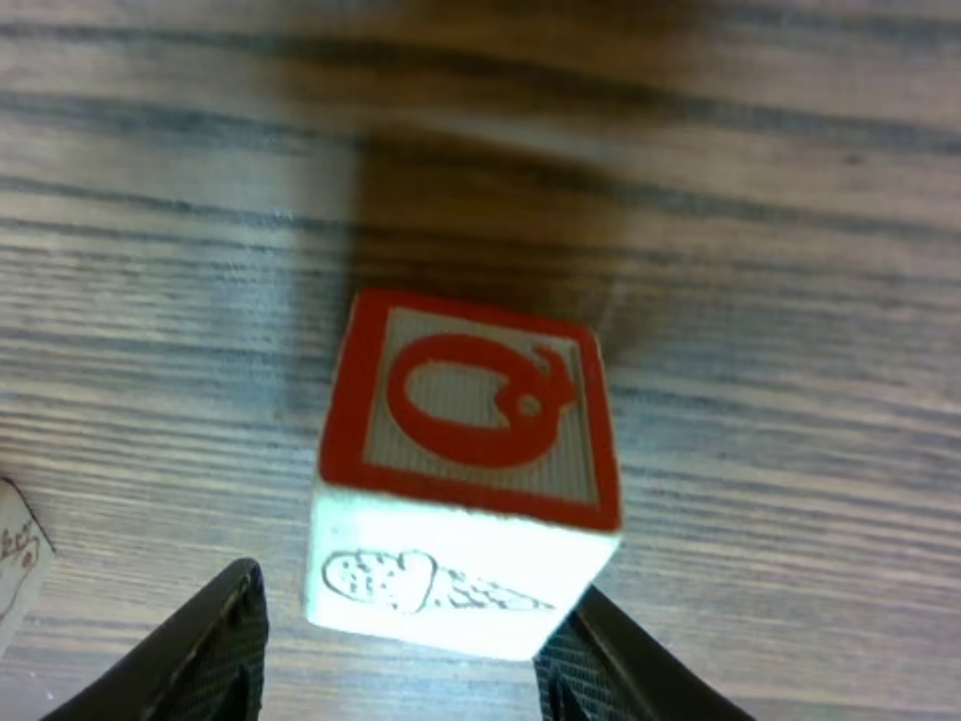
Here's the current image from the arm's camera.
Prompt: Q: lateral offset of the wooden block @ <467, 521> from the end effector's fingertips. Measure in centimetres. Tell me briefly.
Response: 0.7 cm right, more or less.

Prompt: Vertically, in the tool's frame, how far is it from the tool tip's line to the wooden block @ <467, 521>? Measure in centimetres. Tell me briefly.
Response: 3.1 cm up in the wrist view.

